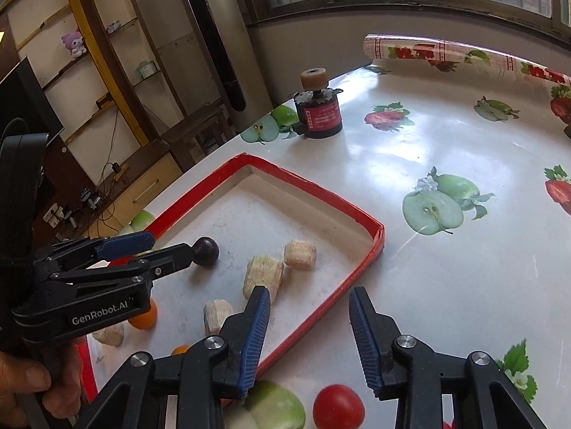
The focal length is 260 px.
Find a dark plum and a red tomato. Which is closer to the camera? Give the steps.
Dark plum: at (207, 252), depth ≈ 22.4 cm
Red tomato: at (337, 410), depth ≈ 11.8 cm
Compare the depths: 11.8 < 22.4
Closer: red tomato
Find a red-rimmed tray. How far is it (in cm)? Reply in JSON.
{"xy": [379, 232], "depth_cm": 18.4}
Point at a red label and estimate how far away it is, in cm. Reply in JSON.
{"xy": [316, 114], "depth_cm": 31.1}
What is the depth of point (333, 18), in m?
1.142
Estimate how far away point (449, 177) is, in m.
0.242
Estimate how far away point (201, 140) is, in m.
1.926
